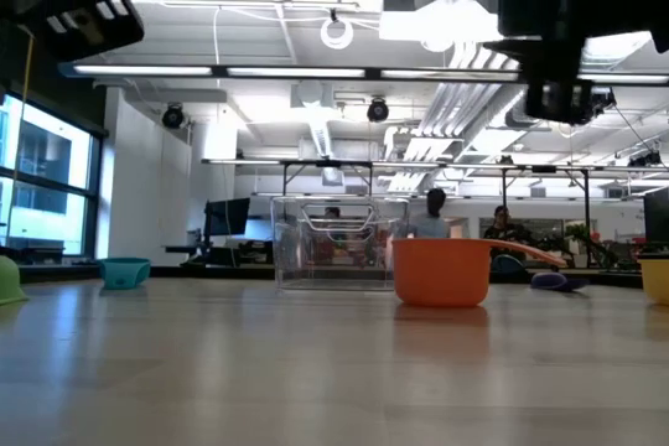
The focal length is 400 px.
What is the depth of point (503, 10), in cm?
37.4
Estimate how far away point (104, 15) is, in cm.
24.9
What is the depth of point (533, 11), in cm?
35.8
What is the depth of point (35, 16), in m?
0.216
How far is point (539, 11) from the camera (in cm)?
35.4
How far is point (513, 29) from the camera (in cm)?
37.4
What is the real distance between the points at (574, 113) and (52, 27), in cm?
36.7
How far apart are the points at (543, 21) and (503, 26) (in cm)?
3.6
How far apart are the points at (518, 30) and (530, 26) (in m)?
0.011
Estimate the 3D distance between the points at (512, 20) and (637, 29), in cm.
10.2
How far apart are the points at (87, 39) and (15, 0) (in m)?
0.101
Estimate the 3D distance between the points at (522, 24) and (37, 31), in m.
0.367
